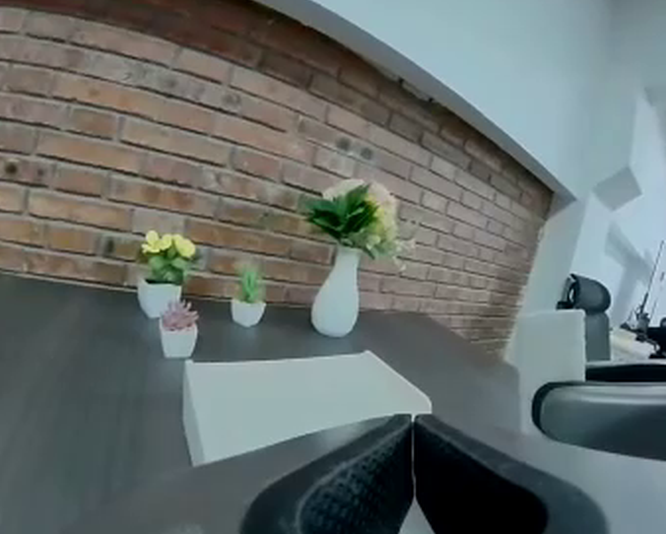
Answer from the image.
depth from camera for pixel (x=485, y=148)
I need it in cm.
roughly 93.8 cm
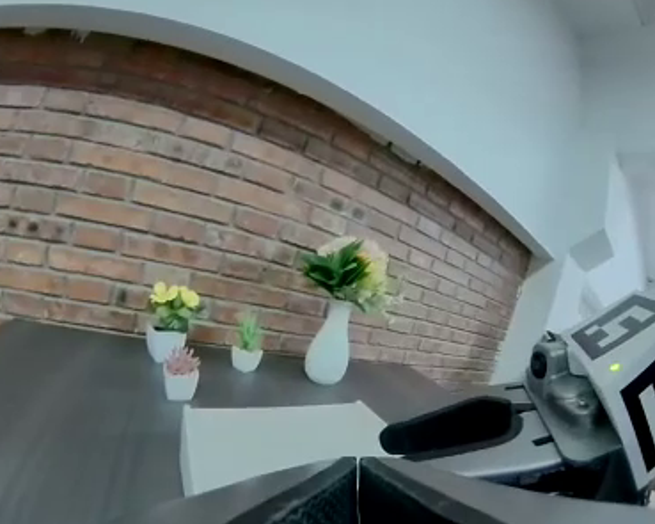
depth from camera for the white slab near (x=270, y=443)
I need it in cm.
roughly 22.5 cm
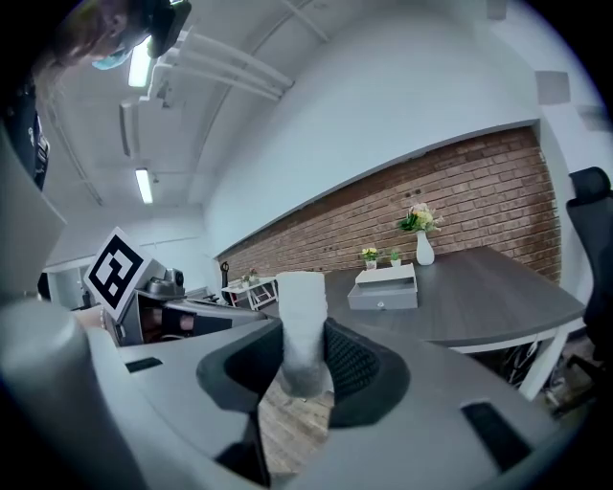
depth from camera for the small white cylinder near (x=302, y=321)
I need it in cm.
roughly 9.5 cm
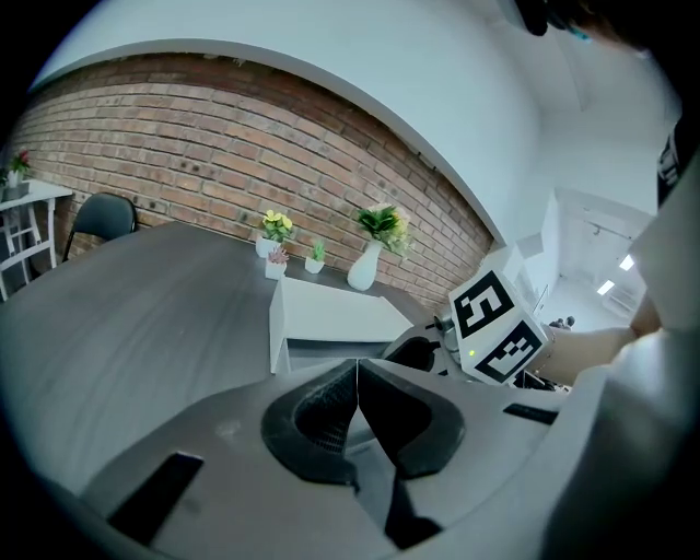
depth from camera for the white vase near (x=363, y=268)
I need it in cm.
roughly 60.6 cm
